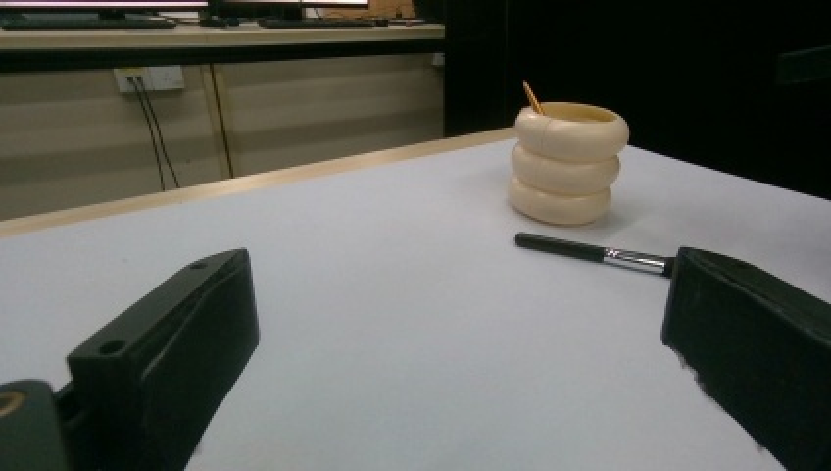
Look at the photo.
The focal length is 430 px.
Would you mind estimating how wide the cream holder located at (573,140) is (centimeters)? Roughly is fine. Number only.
10

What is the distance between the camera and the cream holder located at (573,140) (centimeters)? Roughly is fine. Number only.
36

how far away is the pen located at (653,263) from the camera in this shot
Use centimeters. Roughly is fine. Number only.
34

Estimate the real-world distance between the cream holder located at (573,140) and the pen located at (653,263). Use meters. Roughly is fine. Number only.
0.12

